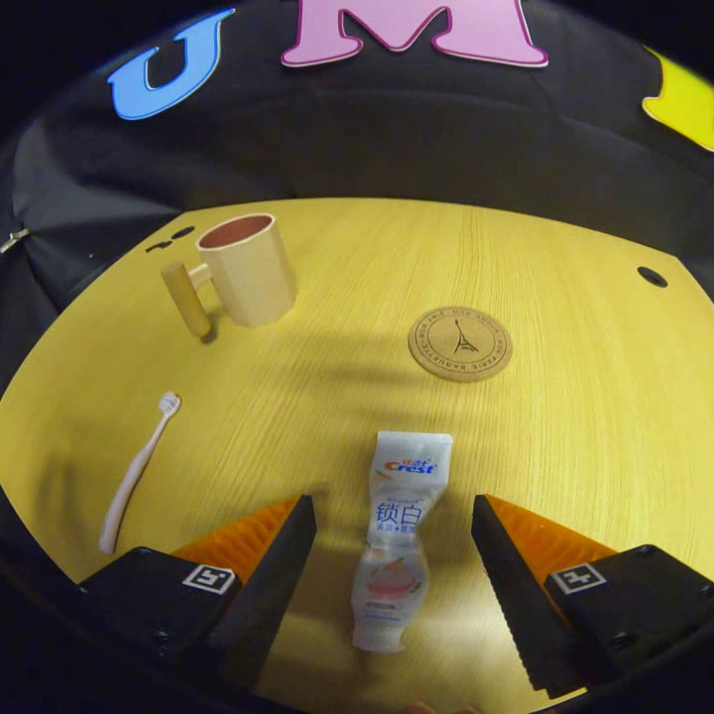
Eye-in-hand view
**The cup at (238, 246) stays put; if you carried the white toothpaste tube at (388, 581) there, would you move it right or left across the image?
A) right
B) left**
B)

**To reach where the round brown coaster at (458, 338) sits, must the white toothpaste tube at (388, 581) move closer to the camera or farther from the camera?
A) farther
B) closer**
A)

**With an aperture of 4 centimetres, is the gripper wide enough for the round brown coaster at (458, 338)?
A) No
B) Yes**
A)

